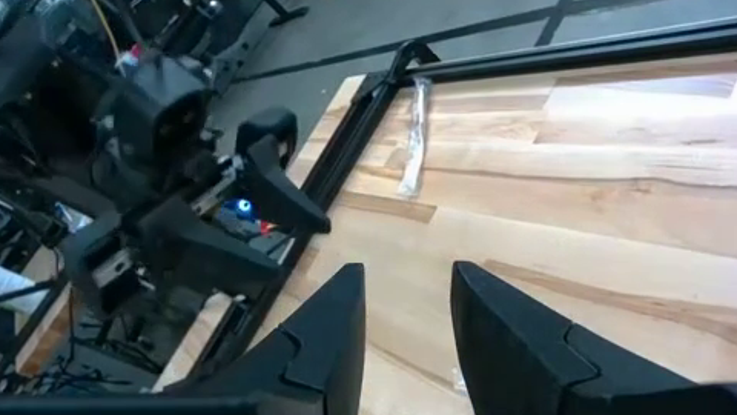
Q1. Estimate the distance that separates the spot at (x=553, y=286) and the spot at (x=76, y=338).
Options: 150.8cm | 322.2cm | 70.6cm
A1. 150.8cm

Q2. Tell me which of the spot at (x=553, y=286) and the spot at (x=0, y=311) is more distant from the lens.
Options: the spot at (x=0, y=311) | the spot at (x=553, y=286)
A2. the spot at (x=0, y=311)

Q3. Which is farther from the spot the photo was taken from, the spot at (x=28, y=112) or the spot at (x=730, y=131)?
Options: the spot at (x=28, y=112) | the spot at (x=730, y=131)
A3. the spot at (x=730, y=131)

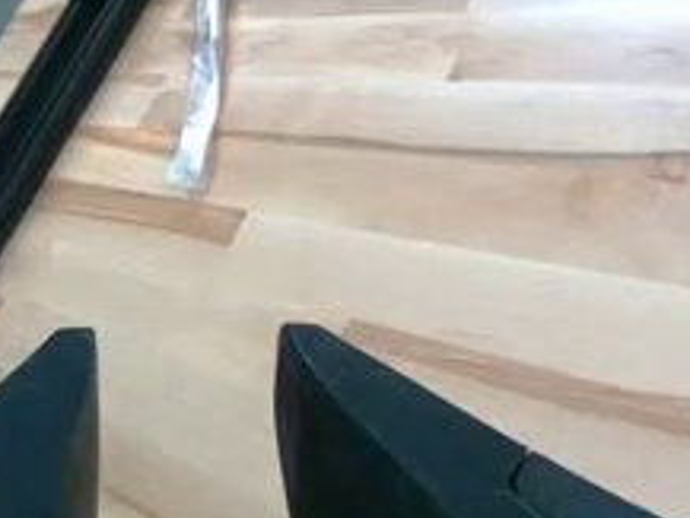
Q4. Estimate the distance that separates the spot at (x=627, y=414) and the spot at (x=93, y=278).
Options: 189.3cm | 105.3cm | 58.6cm | 32.6cm
A4. 32.6cm

Q5. Tell me which of the spot at (x=186, y=459) and the spot at (x=198, y=125) is more distant from the lens.
Options: the spot at (x=198, y=125) | the spot at (x=186, y=459)
A5. the spot at (x=198, y=125)

Q6. Which is farther from the spot the photo was taken from, the spot at (x=128, y=65) or the spot at (x=443, y=163)?
Options: the spot at (x=443, y=163) | the spot at (x=128, y=65)
A6. the spot at (x=128, y=65)

